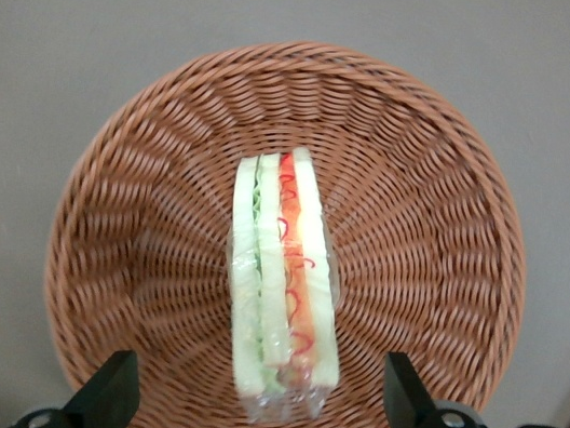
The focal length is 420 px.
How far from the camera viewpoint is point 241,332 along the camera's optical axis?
194 millimetres

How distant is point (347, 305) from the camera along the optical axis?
0.981 feet

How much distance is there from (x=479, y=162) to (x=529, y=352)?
0.567 feet

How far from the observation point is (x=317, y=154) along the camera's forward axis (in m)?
0.289

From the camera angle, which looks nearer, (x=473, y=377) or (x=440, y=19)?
(x=473, y=377)

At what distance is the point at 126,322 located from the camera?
286mm

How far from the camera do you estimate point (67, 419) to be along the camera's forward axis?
0.363 ft

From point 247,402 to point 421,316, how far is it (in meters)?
0.165

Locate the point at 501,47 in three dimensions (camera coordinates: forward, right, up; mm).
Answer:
(302, 158, 121)

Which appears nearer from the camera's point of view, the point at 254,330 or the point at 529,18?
the point at 254,330

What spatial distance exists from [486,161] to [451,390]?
15.1 centimetres

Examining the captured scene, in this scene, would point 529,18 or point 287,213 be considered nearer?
point 287,213

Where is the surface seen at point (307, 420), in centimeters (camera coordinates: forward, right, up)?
(30.7, 1.6, -15.4)

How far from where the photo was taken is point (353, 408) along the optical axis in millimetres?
304

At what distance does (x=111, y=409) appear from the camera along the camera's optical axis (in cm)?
12.6

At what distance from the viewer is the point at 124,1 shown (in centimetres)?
29.3

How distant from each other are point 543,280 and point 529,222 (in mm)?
47

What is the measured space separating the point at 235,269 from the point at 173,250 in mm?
94

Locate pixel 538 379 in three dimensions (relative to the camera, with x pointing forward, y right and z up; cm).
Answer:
(32.1, 20.0, -13.1)

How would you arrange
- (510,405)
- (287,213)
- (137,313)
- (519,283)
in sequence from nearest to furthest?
(287,213) < (519,283) < (137,313) < (510,405)

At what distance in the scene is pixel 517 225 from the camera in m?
0.252

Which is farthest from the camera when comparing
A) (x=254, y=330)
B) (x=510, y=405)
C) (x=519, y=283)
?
(x=510, y=405)

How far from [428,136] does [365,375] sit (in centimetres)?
17.6
